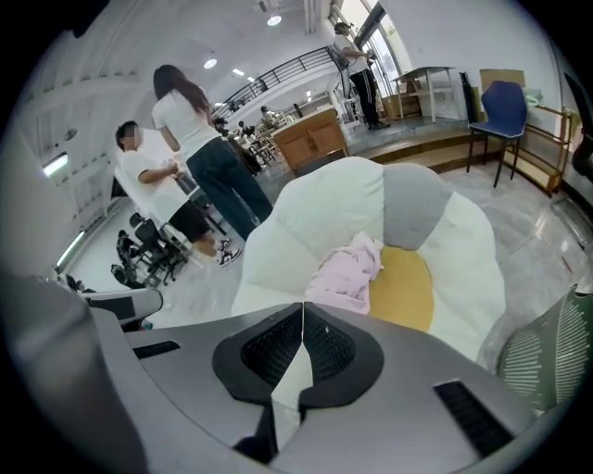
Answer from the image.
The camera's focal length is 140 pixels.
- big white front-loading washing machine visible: Nope
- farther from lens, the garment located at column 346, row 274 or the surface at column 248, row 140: The surface at column 248, row 140
